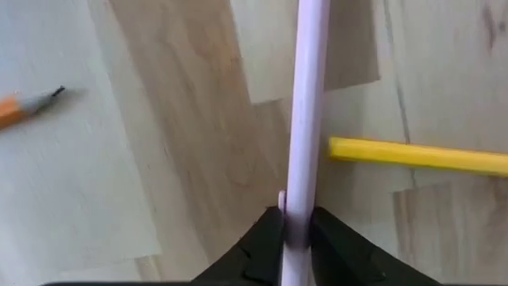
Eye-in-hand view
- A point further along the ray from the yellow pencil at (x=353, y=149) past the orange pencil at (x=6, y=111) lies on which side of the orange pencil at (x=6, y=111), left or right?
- left
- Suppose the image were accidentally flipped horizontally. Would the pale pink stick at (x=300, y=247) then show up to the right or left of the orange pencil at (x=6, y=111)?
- left
